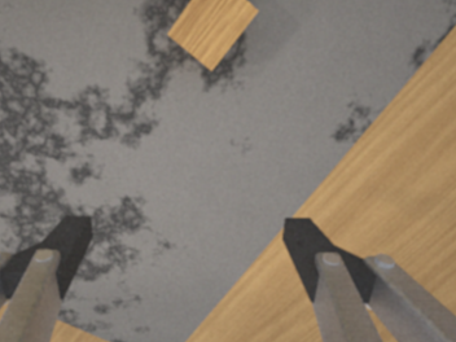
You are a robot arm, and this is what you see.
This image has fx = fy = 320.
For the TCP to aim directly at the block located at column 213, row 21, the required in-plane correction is 0.5 inches to the right and 2.9 inches up.
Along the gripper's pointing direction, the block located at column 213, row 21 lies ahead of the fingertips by 3.8 inches.
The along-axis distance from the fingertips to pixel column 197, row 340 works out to 4.6 inches.
